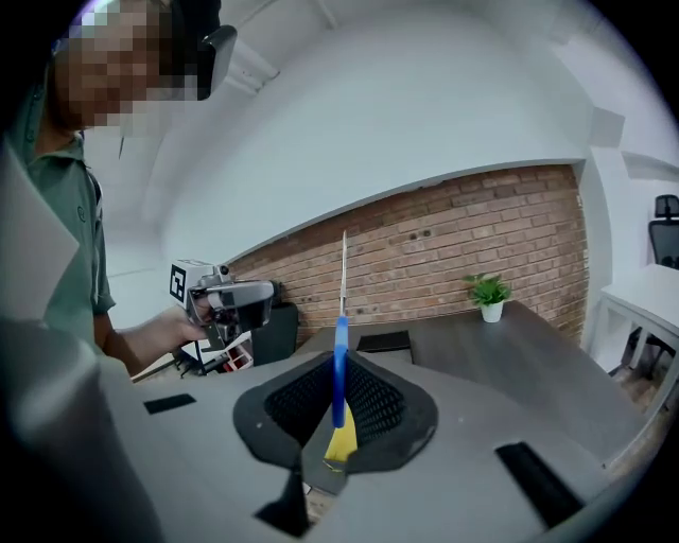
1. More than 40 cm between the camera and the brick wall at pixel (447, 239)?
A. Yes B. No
A
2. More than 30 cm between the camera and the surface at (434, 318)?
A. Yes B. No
A
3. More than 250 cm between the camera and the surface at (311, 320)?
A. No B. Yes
A
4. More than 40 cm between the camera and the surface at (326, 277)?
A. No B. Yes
B
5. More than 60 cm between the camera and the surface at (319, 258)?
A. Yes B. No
A
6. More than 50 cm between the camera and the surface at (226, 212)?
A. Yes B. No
A
